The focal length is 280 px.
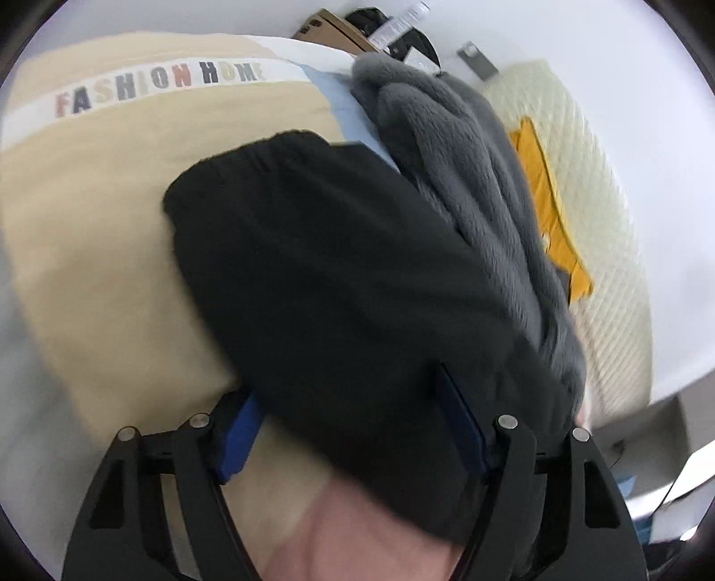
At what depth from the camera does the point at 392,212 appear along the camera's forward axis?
0.116 m

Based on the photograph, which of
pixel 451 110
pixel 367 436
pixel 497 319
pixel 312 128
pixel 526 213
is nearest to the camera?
pixel 367 436

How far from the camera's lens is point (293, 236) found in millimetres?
102

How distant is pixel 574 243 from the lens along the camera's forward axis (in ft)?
2.269

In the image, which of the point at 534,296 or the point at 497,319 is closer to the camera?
the point at 497,319

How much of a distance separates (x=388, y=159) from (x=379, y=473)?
0.239 metres

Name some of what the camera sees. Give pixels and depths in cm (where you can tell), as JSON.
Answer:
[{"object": "patchwork quilt", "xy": [112, 250]}, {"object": "grey fleece garment", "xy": [469, 178], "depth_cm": 23.1}]

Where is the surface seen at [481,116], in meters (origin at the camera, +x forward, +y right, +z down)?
(0.314, 0.188, -0.265)

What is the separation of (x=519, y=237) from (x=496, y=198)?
88 millimetres

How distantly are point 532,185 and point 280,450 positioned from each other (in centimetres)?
87.5

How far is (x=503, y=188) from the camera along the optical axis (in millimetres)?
304

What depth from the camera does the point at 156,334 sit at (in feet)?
0.237

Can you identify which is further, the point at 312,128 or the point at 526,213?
the point at 526,213

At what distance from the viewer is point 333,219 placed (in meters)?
0.108

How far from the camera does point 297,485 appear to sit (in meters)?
0.086

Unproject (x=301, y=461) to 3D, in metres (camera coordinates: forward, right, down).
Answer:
(0.091, -0.020, 0.064)

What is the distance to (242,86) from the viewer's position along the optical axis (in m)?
0.130

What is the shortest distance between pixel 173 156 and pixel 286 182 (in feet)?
0.178
